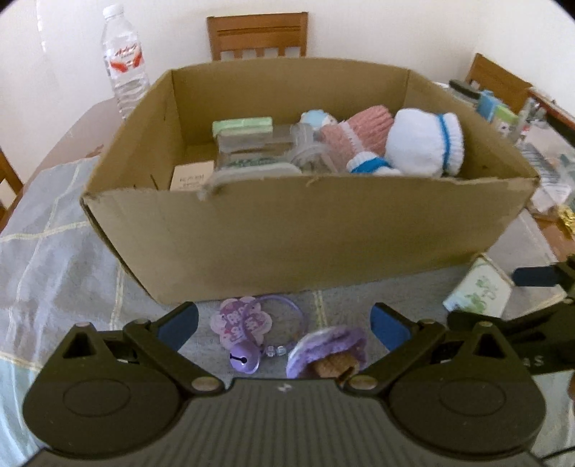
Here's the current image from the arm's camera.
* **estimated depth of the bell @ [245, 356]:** 0.143 metres
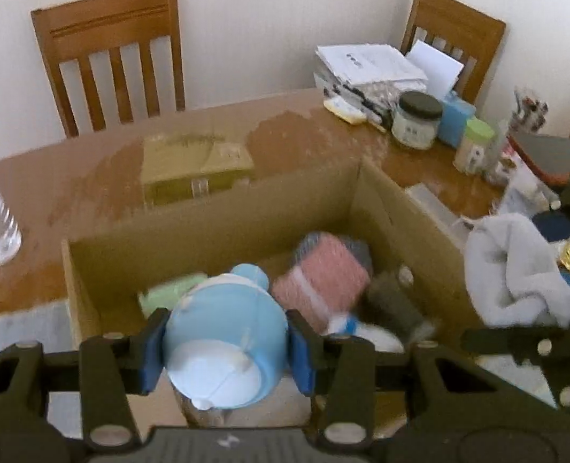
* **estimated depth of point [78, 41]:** 0.817 metres
